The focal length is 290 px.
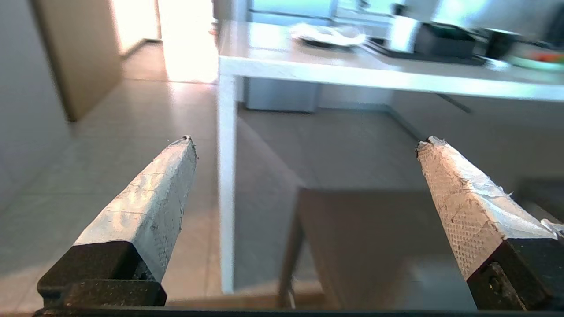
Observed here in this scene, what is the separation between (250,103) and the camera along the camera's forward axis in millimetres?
2375

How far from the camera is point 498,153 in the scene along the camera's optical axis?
5.109ft

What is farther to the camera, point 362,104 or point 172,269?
point 362,104

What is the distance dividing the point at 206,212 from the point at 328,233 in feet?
3.042

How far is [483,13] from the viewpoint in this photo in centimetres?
227.8

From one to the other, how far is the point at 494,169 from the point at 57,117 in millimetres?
2463

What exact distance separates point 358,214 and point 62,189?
145.3 cm

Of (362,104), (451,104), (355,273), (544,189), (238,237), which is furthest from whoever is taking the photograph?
(362,104)

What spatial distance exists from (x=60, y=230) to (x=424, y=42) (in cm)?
155.6

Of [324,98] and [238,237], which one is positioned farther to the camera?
[324,98]

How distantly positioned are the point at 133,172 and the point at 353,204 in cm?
134.0

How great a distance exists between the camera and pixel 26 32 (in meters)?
1.332

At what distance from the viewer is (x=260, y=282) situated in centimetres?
110.7

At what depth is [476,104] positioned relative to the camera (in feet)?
5.624

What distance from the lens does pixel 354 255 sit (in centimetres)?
55.7

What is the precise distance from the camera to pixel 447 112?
1.934 m

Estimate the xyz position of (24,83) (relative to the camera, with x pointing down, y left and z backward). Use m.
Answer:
(-0.379, 1.229, -1.325)

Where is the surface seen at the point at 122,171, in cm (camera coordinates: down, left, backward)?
(4.4, 89.6, -156.2)

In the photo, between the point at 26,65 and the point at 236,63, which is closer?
the point at 236,63

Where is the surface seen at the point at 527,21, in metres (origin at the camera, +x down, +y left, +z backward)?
(-0.978, -1.661, -1.945)

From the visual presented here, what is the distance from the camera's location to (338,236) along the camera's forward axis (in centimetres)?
59.1

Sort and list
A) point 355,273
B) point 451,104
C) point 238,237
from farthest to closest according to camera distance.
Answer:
point 451,104 → point 238,237 → point 355,273

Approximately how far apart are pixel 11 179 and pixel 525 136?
243.9 cm
